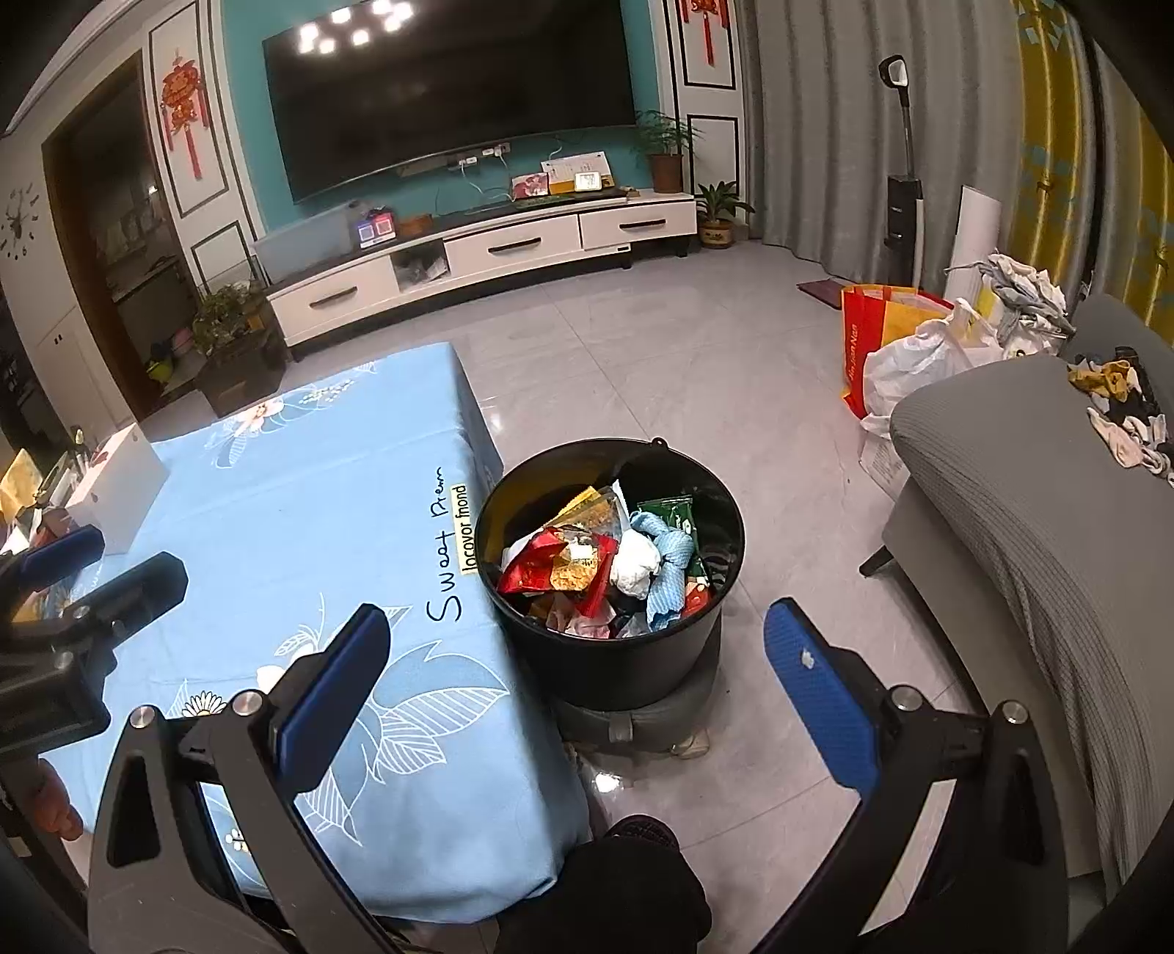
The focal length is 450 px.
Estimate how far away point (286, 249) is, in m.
1.491
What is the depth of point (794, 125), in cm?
159.2
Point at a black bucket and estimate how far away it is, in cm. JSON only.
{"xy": [596, 674], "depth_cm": 33.2}
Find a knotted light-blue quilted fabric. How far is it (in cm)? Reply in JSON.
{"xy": [674, 544], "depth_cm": 37.2}
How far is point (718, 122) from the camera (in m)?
1.807
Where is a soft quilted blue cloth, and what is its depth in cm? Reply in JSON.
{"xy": [312, 505], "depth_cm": 43.9}
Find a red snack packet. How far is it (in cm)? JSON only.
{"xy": [593, 594], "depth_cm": 35.2}
